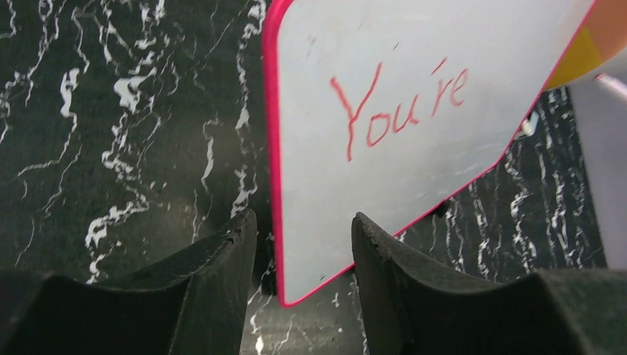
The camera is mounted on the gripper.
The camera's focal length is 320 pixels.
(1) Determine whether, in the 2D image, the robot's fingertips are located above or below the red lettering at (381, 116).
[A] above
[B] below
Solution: [B] below
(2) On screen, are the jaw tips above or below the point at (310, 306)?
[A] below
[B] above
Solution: [B] above
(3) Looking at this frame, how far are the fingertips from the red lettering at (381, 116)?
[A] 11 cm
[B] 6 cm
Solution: [A] 11 cm
